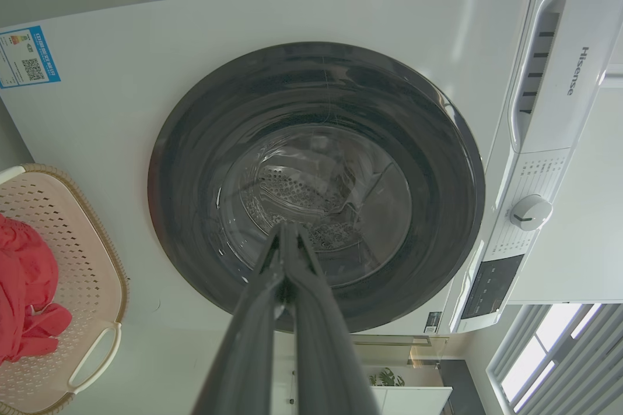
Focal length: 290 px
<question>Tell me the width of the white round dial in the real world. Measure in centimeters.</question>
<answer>About 5.4 cm</answer>
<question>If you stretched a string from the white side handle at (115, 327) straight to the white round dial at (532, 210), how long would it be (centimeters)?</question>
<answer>About 70.4 cm</answer>
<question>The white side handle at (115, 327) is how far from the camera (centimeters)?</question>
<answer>About 47.8 cm</answer>
